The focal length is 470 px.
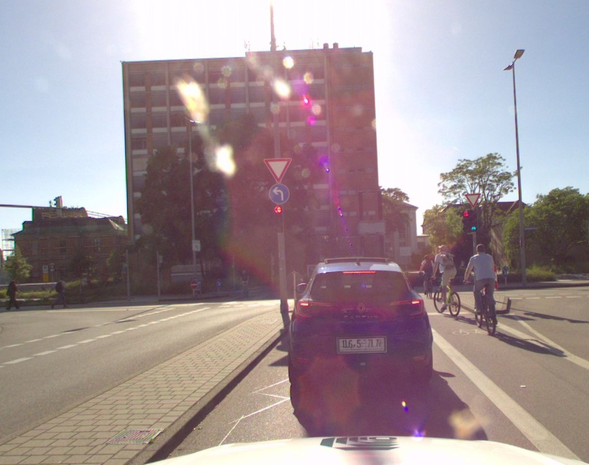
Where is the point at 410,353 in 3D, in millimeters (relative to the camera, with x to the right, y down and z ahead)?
(1356, 1383, 5210)

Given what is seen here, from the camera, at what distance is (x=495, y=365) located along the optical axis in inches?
251

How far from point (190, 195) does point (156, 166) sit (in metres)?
5.06

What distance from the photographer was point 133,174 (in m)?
84.5

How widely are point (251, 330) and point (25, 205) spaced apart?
21751 millimetres

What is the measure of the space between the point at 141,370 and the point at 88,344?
459cm

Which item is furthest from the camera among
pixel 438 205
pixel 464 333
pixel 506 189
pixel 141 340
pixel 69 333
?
pixel 438 205

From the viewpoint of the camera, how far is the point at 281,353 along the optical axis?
790 centimetres

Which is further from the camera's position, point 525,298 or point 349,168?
point 349,168

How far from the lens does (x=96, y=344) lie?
34.7 feet

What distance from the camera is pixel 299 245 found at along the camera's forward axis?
2448 inches

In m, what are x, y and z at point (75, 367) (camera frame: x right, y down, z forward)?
(-3.46, 2.16, 7.90)

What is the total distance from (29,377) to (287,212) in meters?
48.6

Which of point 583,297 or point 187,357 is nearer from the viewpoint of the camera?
point 187,357

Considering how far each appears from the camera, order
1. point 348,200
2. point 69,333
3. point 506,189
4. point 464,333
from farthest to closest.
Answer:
point 348,200, point 506,189, point 69,333, point 464,333

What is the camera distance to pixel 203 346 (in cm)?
827

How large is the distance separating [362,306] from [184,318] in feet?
36.8

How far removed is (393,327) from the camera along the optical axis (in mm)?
5323

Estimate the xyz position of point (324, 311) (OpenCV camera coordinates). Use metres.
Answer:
(0.37, 0.90, 5.40)

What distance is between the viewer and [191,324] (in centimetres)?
1345

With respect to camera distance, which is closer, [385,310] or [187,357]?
[385,310]

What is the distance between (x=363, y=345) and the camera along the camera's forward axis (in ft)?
17.6

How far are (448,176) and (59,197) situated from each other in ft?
174
